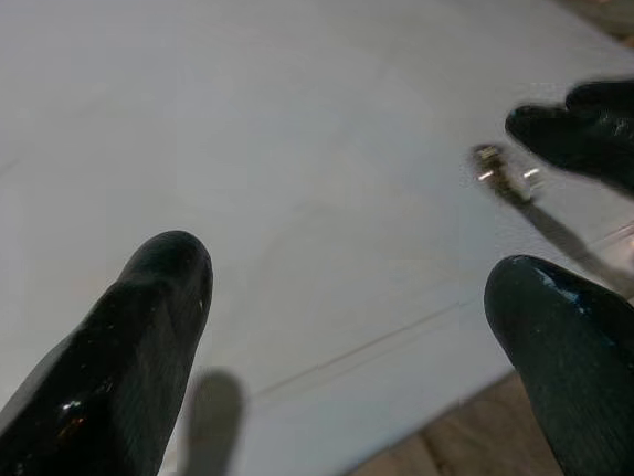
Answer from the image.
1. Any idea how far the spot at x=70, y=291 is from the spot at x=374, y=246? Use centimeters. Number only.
11.4
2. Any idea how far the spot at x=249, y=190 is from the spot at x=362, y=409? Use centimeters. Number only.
10.1
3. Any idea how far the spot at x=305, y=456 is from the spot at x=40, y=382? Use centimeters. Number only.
8.9
